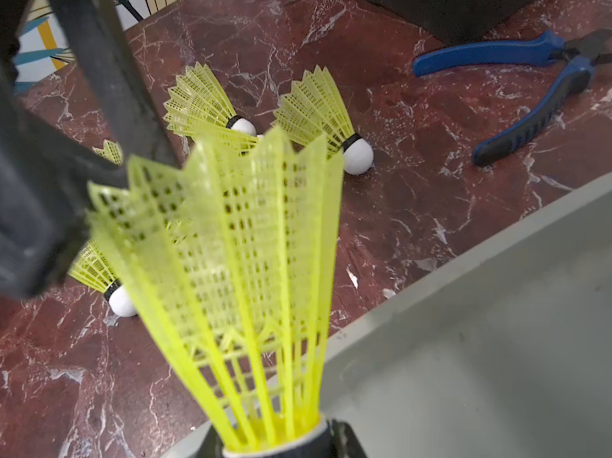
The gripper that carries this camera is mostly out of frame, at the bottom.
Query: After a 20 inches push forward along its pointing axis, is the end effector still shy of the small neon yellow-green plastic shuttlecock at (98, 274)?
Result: no
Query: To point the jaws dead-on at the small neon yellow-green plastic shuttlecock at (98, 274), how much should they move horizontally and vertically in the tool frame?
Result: left by 5.4 inches and down by 2.5 inches
